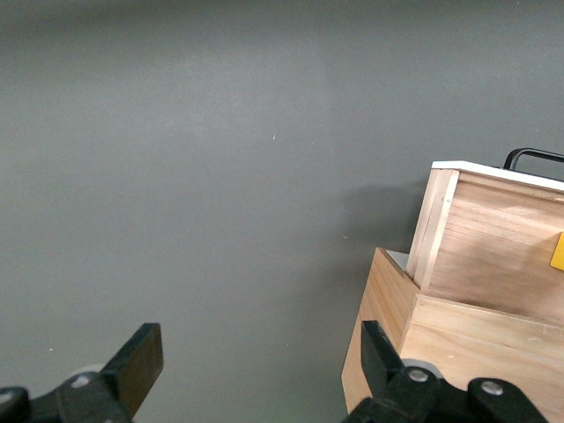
In terms of depth, which comes first from the camera: the spot at pixel (530, 288) or the spot at pixel (284, 91)?
The spot at pixel (530, 288)
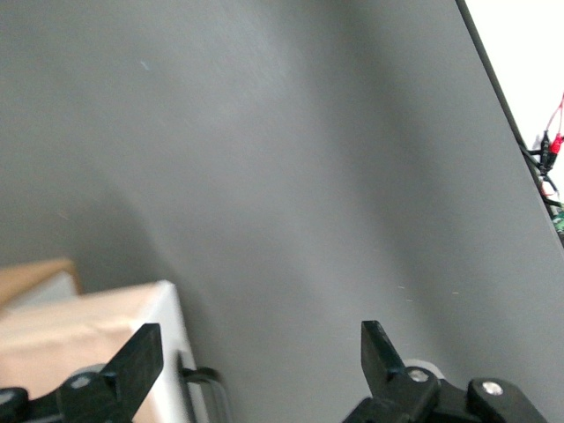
In terms of depth, which comes first from the camera: the spot at pixel (349, 16) or the spot at pixel (309, 306)?
The spot at pixel (349, 16)
